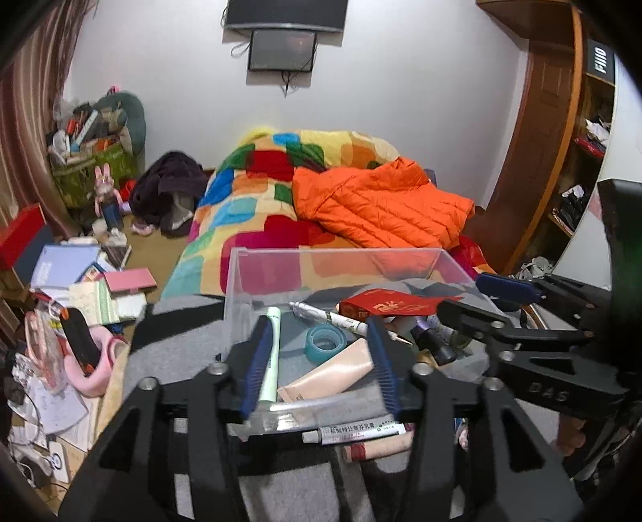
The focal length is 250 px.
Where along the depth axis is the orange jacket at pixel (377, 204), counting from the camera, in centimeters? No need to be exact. 57 cm or so.
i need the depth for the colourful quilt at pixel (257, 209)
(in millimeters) I'd say 613 mm.
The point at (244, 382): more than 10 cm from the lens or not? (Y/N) N
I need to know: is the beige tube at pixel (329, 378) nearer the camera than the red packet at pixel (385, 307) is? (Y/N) Y
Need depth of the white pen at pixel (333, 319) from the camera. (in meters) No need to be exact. Looks like 0.24 m.
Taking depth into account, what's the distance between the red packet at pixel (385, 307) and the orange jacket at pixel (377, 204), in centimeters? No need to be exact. Just about 40 cm.
